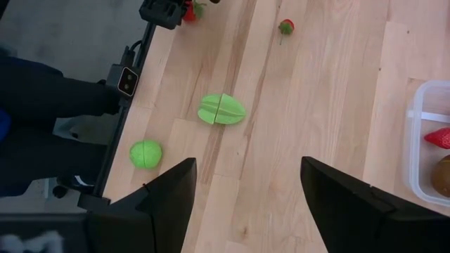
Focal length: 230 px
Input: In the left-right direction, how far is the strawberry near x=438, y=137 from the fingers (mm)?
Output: 306 mm right.
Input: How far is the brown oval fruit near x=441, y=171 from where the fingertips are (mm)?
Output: 362 mm.
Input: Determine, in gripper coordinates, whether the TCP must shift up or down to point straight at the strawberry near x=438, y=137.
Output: Down.
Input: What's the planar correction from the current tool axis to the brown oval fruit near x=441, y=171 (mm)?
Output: 293 mm right; 112 mm down.
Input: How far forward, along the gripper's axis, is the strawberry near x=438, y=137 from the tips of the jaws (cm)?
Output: 21.4 cm.
